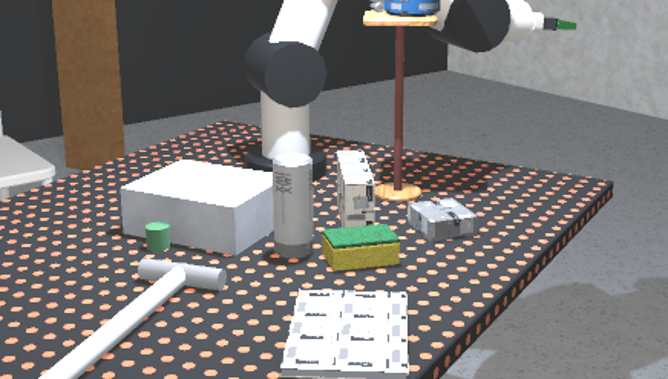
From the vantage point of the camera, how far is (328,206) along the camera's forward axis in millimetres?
1457

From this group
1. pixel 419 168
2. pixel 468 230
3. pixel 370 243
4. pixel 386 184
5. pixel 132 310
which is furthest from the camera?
pixel 419 168

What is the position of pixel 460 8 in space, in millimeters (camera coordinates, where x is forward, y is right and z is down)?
(1529, 205, -294)

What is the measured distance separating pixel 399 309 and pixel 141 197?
426 mm

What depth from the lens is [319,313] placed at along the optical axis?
3.555 feet

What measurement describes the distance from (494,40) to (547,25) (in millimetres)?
145

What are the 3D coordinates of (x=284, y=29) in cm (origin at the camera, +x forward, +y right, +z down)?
(151.6, -8.0, -25.7)

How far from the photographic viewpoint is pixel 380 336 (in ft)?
3.382

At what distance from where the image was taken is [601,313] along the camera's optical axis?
2.657 m

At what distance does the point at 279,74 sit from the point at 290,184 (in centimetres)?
32.8

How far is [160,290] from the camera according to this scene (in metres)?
1.113

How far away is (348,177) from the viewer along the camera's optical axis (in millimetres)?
1310

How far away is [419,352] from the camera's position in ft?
3.350

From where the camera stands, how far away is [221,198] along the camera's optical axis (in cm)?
128.0

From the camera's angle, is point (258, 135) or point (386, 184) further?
point (258, 135)

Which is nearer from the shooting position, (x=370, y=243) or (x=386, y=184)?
(x=370, y=243)

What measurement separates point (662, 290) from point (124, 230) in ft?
6.353
